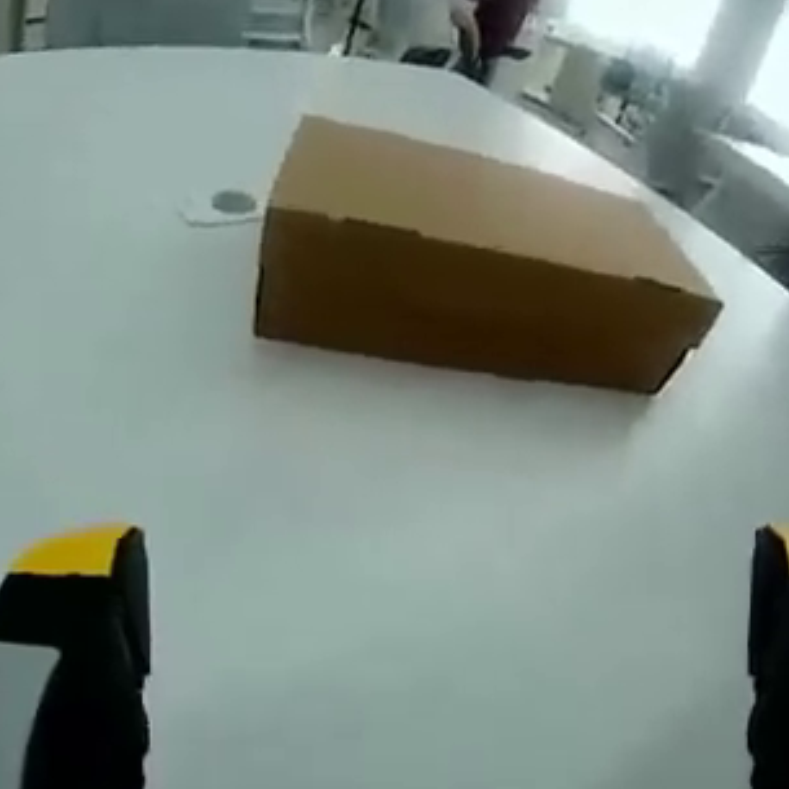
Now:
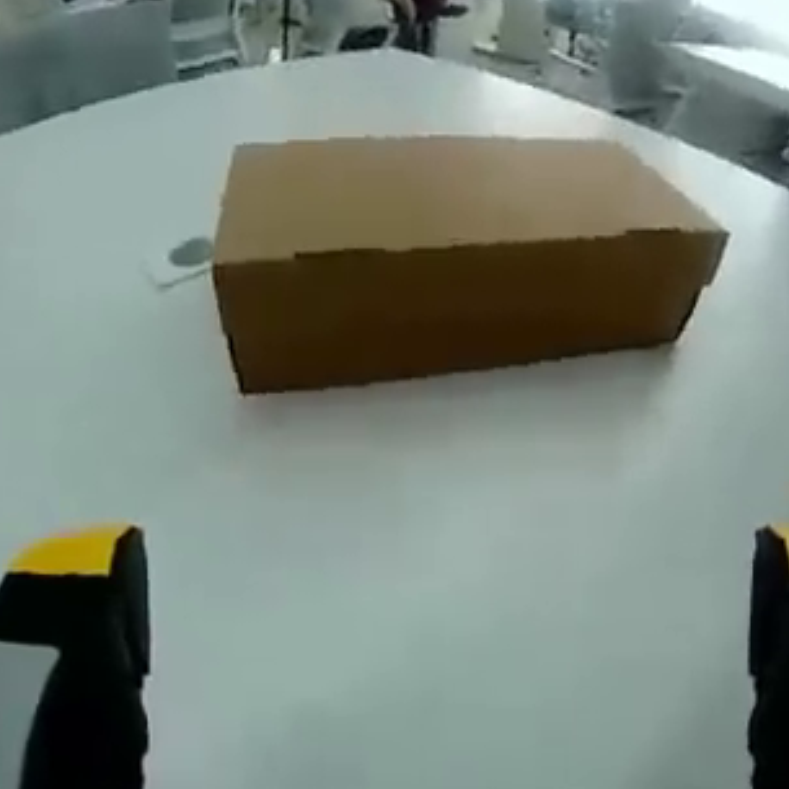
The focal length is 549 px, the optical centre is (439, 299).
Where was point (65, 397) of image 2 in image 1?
[85, 296]
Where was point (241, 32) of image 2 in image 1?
[310, 19]
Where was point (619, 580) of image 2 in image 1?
[562, 584]
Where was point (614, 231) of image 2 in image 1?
[623, 274]
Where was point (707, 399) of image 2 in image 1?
[674, 451]
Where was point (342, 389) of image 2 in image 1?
[347, 356]
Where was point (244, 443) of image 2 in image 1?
[246, 379]
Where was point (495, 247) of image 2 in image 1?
[519, 259]
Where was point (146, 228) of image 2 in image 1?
[190, 173]
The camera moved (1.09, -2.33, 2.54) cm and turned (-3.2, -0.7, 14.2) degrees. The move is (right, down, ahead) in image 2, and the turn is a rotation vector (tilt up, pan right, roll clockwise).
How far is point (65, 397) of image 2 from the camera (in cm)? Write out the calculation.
In image 1: (85, 296)
Lens distortion: too large to triangulate
Depth by eye ≈ 27.7 cm
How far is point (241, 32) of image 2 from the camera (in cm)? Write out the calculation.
In image 1: (310, 19)
Lens distortion: too large to triangulate
Depth by eye ≈ 225.4 cm
